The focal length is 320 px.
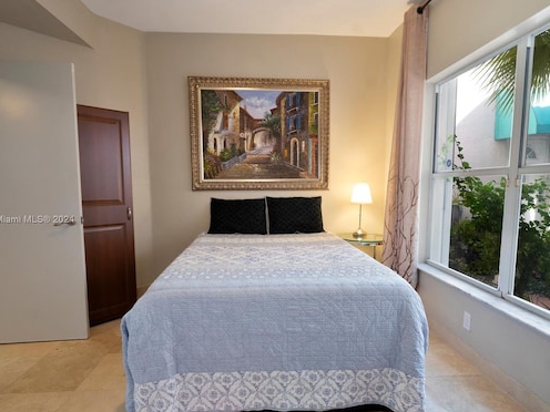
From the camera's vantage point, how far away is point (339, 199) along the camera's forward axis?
3.54 m

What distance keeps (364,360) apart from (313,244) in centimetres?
121

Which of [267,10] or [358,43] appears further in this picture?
[358,43]

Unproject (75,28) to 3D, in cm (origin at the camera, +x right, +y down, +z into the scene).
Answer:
(-161, -144, 271)

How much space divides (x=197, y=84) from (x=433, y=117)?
91.5 inches

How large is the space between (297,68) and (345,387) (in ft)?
9.97

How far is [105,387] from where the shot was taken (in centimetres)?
189

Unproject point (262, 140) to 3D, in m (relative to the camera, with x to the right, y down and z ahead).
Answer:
(-0.13, -0.70, 3.46)

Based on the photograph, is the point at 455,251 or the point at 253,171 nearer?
the point at 455,251

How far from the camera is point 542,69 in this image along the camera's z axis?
1772 millimetres

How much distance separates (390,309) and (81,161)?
8.84 feet

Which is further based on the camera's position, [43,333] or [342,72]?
[342,72]

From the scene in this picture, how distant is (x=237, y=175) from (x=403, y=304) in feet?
7.67

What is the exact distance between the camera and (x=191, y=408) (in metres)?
1.54

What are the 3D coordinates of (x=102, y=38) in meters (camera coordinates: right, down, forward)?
(-1.58, -1.54, 3.06)

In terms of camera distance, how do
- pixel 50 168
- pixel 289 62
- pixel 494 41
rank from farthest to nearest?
pixel 289 62 → pixel 50 168 → pixel 494 41

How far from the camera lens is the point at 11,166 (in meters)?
2.39

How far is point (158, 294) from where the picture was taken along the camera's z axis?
1530 millimetres

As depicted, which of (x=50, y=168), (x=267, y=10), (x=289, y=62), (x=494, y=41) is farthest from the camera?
(x=289, y=62)

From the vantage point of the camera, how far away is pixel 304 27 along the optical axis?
10.5 feet

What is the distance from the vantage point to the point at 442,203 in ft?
9.07

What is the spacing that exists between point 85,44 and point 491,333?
3866 mm

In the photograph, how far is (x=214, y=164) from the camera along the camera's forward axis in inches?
135
